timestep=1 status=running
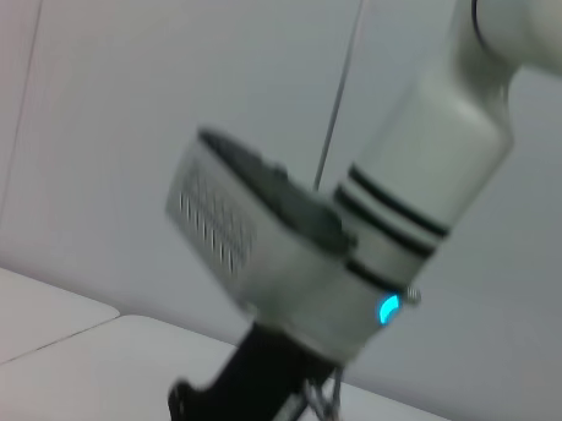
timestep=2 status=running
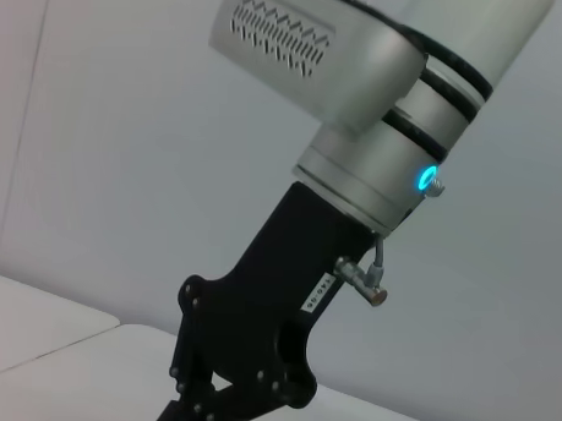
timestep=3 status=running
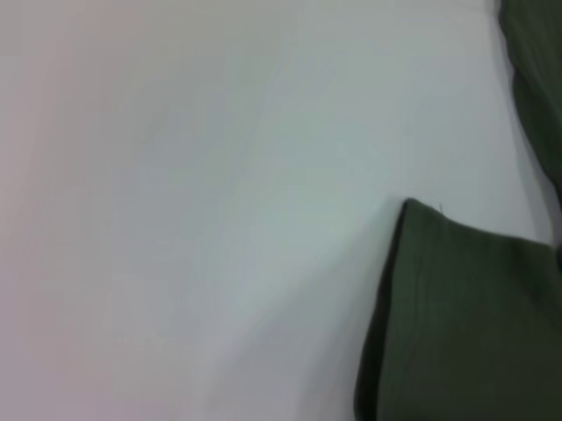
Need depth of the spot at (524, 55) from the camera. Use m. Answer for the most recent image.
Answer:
0.370
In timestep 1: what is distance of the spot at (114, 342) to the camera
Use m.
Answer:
0.770
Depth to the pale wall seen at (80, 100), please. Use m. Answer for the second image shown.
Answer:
0.877
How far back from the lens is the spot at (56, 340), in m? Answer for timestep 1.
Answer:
0.737
